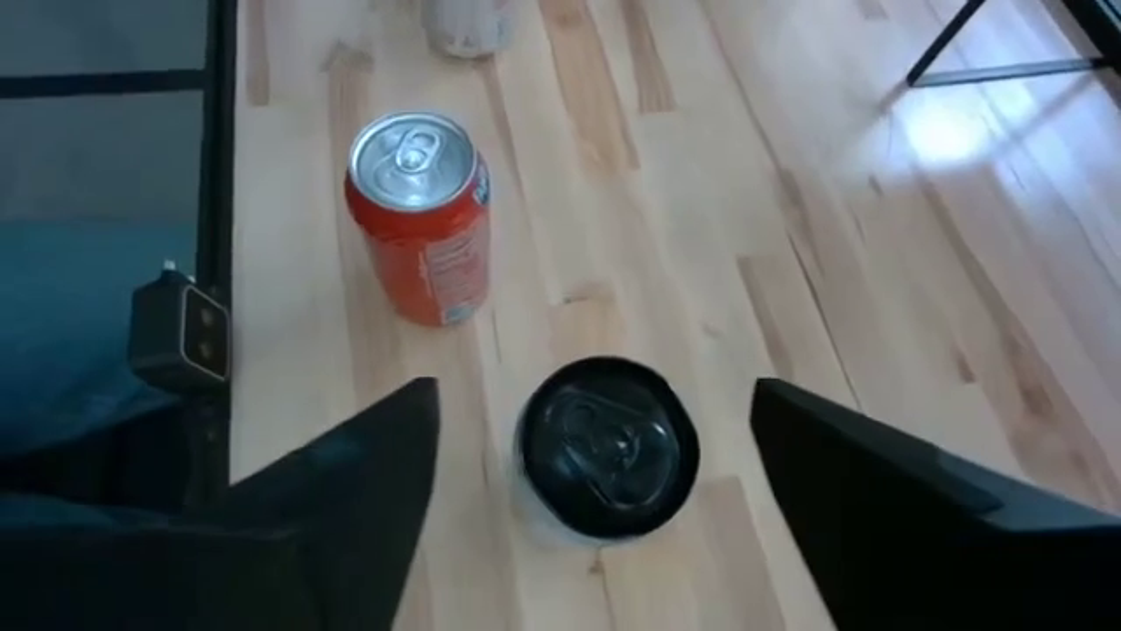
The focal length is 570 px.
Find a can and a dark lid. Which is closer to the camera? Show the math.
Can: at (417, 183), depth ~ 24.2 cm
Dark lid: at (608, 449), depth ~ 16.8 cm
Comparison: 16.8 < 24.2
Closer to the camera: dark lid
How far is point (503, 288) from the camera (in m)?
0.358
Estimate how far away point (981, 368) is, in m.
0.366
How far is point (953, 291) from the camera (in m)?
0.387
